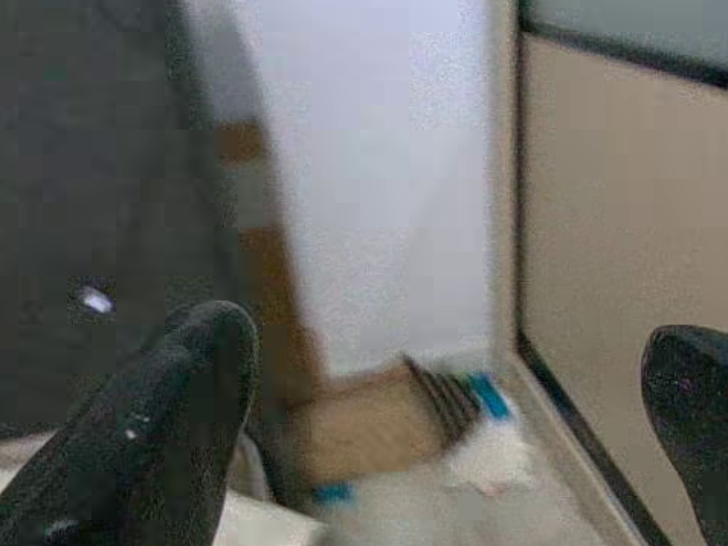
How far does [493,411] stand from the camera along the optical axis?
113.2 centimetres

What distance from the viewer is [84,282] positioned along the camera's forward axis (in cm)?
63.0

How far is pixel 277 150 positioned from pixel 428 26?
30.3 cm

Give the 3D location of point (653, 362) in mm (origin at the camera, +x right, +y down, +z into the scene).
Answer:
(47, 14, 97)

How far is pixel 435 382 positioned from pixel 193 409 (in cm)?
110.6

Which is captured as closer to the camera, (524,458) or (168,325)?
(168,325)

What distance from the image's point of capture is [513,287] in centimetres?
113.4

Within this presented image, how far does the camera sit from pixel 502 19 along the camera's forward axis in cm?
95.6

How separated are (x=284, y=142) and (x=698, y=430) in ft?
3.165

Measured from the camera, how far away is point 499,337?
119.3 cm

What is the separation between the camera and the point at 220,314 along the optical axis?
0.091m

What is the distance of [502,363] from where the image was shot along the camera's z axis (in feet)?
3.938

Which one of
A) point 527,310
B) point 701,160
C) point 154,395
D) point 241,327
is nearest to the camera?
point 154,395

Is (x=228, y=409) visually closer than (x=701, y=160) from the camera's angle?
Yes

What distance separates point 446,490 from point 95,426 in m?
1.008

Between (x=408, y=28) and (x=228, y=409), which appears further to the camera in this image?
(x=408, y=28)

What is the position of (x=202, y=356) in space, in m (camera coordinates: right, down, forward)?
(-0.020, 0.010, 0.079)

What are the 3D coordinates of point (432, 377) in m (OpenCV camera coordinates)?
(0.130, 0.197, 1.162)

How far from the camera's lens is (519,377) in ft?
3.716

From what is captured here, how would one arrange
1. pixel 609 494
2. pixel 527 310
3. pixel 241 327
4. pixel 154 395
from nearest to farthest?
1. pixel 154 395
2. pixel 241 327
3. pixel 609 494
4. pixel 527 310

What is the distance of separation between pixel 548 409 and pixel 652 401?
996 millimetres

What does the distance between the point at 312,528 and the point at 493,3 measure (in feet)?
2.691

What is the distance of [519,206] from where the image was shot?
1.061 meters
